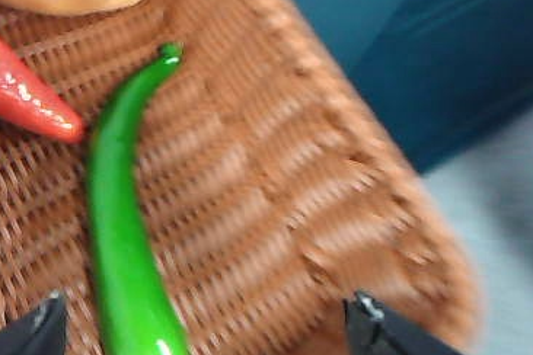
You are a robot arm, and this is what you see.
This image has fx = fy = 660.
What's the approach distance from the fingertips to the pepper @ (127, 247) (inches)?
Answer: 4.8
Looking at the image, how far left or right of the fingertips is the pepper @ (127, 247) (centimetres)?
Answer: 3.2 to the left
